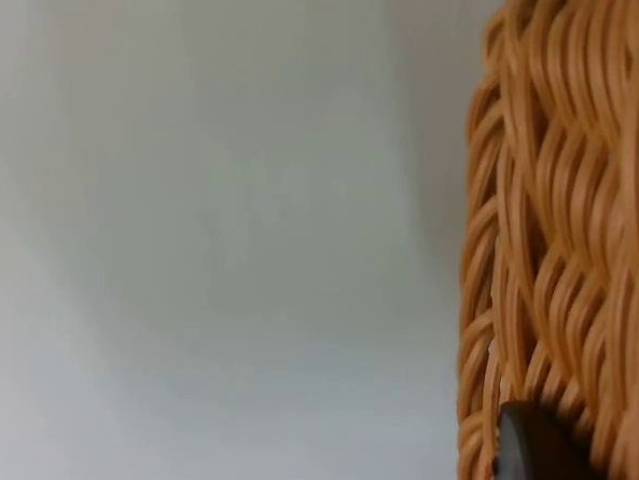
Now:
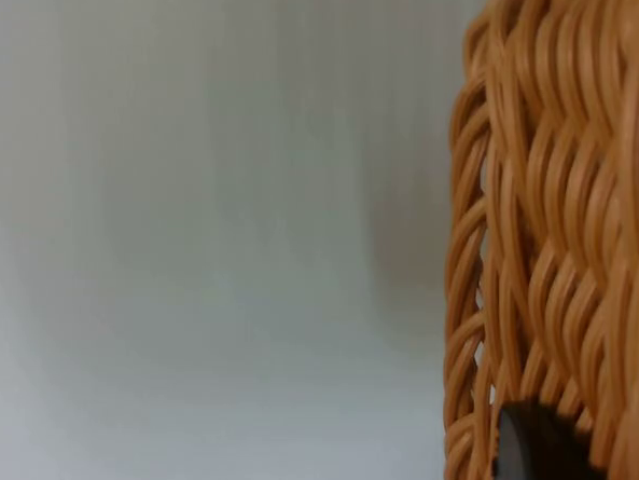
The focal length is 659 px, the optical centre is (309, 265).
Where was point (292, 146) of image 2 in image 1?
[219, 213]
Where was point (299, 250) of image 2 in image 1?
[244, 307]
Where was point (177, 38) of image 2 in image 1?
[81, 141]
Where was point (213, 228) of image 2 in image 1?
[152, 302]
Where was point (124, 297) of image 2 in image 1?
[76, 377]
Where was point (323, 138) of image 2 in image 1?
[252, 199]
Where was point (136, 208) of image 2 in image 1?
[72, 300]
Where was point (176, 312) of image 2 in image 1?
[129, 382]
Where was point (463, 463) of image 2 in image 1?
moved
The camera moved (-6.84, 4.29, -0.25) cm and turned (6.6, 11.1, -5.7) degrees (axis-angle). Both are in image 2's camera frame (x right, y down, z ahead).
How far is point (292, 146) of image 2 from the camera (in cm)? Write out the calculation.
Match in image 1: (219, 213)
Lens distortion: small
With the camera's turn undone = (219, 213) rotated by (-6.6, -11.1, 5.7) degrees = (86, 273)
Shift in x = 86 - 292 = -206 px
Pixels from centre = 86 - 309 = -223 px
Depth = (focal length * move right - pixels from centre * move ahead) / shift = (659 * (-6.84) - (-223) * (-0.25)) / (-206) = (-4507.56 - 55.75) / (-206) = -4563.31 / (-206) = 22.2 cm
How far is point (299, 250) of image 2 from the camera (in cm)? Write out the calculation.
Match in image 1: (244, 307)
Lens distortion: small
With the camera's turn undone = (244, 307) rotated by (-6.6, -11.1, 5.7) degrees = (101, 374)
Shift in x = 101 - 299 = -198 px
Pixels from centre = 101 - 309 = -208 px
Depth = (focal length * move right - pixels from centre * move ahead) / shift = (659 * (-6.84) - (-208) * (-0.25)) / (-198) = (-4507.56 - 52) / (-198) = -4559.56 / (-198) = 23.0 cm
